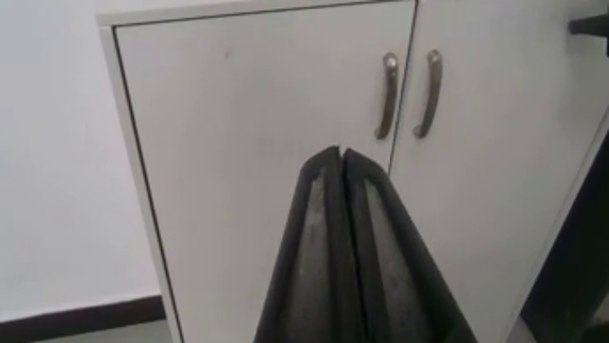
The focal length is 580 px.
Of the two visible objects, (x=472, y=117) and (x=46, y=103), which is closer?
(x=472, y=117)

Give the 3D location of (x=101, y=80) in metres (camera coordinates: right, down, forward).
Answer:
(-0.290, -0.130, 0.826)

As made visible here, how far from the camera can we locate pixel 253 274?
2.305 ft

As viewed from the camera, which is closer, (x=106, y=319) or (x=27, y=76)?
(x=27, y=76)

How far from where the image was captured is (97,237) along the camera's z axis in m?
1.02

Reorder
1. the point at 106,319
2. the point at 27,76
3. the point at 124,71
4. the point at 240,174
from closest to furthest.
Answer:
the point at 124,71 → the point at 240,174 → the point at 27,76 → the point at 106,319

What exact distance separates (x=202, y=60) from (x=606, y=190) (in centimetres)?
73.9

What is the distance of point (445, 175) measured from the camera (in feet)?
2.25

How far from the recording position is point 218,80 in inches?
20.05

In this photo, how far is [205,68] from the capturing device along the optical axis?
0.50 m

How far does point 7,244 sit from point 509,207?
812 mm

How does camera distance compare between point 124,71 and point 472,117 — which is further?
point 472,117

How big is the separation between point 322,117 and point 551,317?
31.78 inches

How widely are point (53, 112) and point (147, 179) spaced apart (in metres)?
0.37

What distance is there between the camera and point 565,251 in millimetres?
1068

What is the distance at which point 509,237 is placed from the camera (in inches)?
31.86

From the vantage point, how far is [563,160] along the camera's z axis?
2.388 ft

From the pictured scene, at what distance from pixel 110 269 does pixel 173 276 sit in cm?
48.2

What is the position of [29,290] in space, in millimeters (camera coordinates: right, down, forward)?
(-517, 223, 1067)

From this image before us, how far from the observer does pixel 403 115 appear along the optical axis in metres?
0.60

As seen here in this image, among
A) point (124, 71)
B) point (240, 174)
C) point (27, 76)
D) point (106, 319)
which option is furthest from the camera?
point (106, 319)

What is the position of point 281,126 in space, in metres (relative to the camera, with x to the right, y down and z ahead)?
(-0.023, -0.043, 0.564)

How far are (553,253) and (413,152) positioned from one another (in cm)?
60.8
